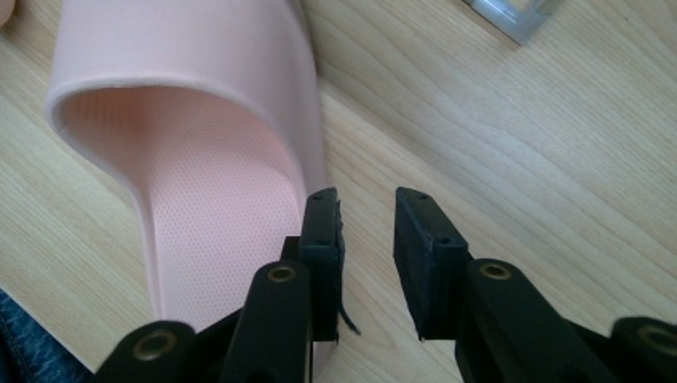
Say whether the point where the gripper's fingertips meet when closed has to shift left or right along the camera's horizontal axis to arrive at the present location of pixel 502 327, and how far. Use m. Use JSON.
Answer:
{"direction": "right", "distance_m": 0.017}

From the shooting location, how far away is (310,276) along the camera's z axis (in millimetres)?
77

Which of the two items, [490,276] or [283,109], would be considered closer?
[490,276]

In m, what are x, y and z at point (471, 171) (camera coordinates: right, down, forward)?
(0.072, -0.011, 0.186)

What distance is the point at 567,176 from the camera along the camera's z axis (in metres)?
0.184

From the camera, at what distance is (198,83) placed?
11.5cm

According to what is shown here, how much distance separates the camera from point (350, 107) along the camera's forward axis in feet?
0.629

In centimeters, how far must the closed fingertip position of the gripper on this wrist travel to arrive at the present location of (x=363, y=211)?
7.6

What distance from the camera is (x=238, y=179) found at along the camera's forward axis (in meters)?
0.169

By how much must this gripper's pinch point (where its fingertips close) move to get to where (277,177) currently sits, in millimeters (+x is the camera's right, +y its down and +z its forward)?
(-38, -13, 55)

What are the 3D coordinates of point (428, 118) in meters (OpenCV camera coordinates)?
(0.049, -0.039, 0.189)

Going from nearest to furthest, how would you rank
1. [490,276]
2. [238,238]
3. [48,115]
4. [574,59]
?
[490,276] < [48,115] < [238,238] < [574,59]

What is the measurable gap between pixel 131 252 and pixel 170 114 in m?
0.081

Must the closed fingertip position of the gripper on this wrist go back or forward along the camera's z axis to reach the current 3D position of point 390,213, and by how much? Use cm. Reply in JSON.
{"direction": "forward", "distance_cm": 7.5}

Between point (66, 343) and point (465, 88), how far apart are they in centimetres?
26.2

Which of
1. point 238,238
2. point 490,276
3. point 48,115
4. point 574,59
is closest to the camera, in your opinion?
point 490,276

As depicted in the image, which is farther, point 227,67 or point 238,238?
point 238,238

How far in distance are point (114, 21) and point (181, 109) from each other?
0.058m

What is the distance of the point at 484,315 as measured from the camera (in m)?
0.061

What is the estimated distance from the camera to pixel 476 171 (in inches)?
7.33

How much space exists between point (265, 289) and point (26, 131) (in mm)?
221

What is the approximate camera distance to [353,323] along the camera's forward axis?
0.184 m

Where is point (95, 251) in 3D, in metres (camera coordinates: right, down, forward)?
(-0.136, 0.034, 0.194)

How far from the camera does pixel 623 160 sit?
0.183m

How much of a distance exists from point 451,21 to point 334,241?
16.7 centimetres

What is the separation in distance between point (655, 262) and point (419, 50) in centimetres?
16.7
